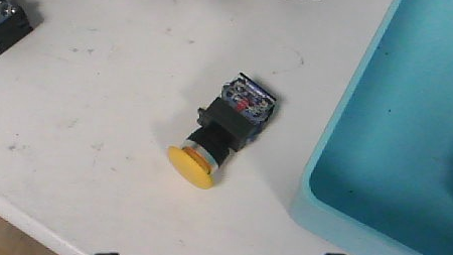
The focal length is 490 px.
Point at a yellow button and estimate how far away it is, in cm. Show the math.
Location: (193, 170)
Opposite edges: (168, 150), (212, 183)
Apparent size = √((212 - 168)² + (183 - 150)²) = 55 px
Real size ≈ 3.7 cm
Distance from the camera = focal length · real size / apparent size = 490 · 3.7 / 55 = 33.0 cm
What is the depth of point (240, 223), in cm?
34.5
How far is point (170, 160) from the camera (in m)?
0.34
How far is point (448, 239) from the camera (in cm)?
33.9
